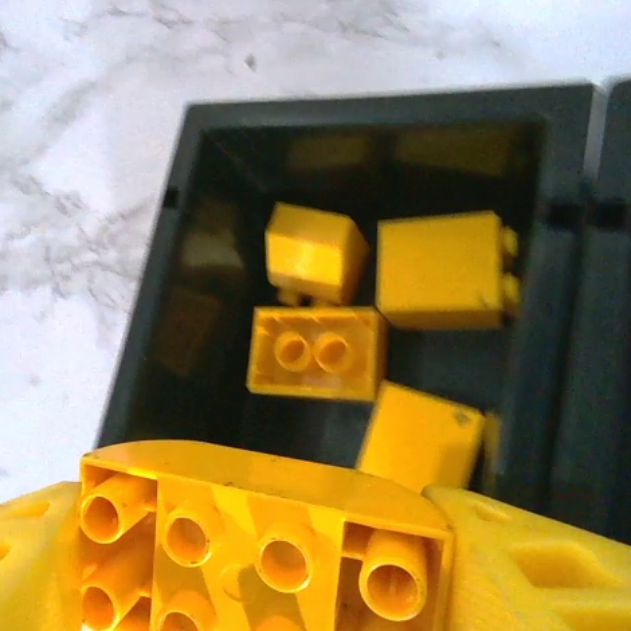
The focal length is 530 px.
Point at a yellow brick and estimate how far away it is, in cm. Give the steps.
Position in the image: (439, 274)
Opposite edges: (377, 270), (504, 270)
Apparent span = 504 - 377 = 127 px
True span: about 4.0 cm
Depth = focal length * true span / apparent span = 530 * 4.0 / 127 = 16.7 cm
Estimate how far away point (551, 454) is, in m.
0.112
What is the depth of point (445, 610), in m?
0.075
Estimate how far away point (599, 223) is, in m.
0.117
